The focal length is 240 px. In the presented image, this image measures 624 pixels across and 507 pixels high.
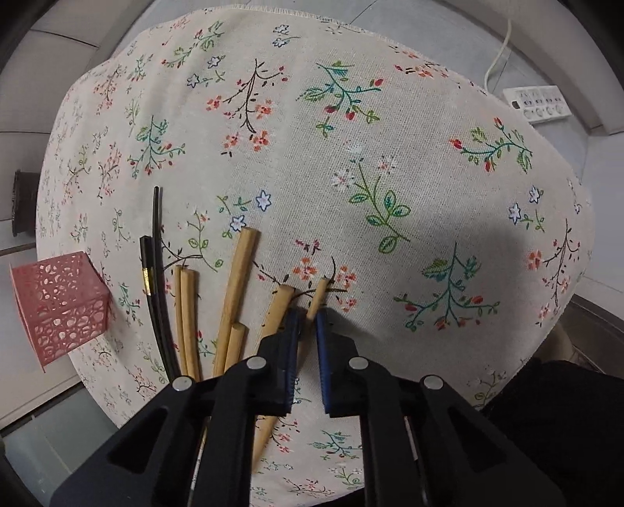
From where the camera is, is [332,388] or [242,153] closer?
[332,388]

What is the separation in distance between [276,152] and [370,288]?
8.1 cm

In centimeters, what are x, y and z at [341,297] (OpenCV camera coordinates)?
(1.6, 1.9, 11.6)

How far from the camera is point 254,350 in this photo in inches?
5.30

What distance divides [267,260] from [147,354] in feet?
0.52

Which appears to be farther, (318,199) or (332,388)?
(318,199)

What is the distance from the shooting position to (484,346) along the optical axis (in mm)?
99

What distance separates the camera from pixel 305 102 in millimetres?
102

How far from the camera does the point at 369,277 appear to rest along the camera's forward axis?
0.365 ft

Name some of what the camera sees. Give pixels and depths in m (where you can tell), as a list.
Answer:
- power strip [540, 103]
- cloth [390, 195]: 0.101 m

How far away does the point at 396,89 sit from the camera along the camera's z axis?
0.09 metres

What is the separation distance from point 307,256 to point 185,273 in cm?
7.7

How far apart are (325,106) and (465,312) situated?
124 millimetres

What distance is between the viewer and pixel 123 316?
0.557 feet

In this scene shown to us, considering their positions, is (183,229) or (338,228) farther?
(183,229)

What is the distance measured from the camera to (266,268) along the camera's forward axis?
123 millimetres

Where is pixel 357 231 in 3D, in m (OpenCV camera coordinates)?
(0.023, -0.012, 0.109)

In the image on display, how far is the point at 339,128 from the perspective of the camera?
101mm
